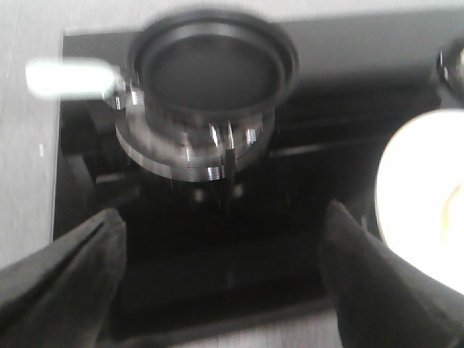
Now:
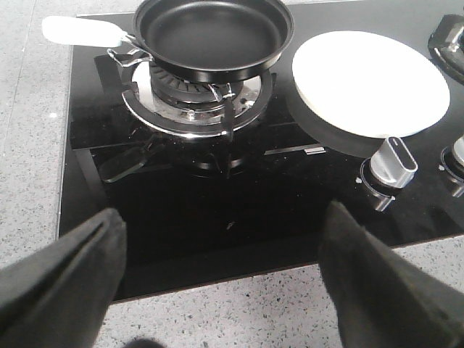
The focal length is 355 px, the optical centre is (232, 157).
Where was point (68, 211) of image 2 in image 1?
hidden
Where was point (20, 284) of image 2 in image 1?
on the gripper
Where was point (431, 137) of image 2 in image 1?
hidden
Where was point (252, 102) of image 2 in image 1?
[254, 140]
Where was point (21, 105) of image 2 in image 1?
[6, 141]
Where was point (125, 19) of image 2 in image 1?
[117, 36]
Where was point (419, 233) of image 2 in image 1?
hidden
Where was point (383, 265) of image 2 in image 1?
on the gripper
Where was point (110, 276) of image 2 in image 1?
on the gripper
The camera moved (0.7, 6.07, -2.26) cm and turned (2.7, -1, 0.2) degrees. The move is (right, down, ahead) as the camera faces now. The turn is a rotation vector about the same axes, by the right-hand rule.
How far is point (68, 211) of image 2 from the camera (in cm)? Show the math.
Match in image 1: hidden, so can't triangulate
Depth by eye ≈ 32.0 cm
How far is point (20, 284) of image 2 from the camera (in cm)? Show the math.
Match in image 1: it moves with the camera, so can't triangulate
Depth by eye ≈ 6.7 cm
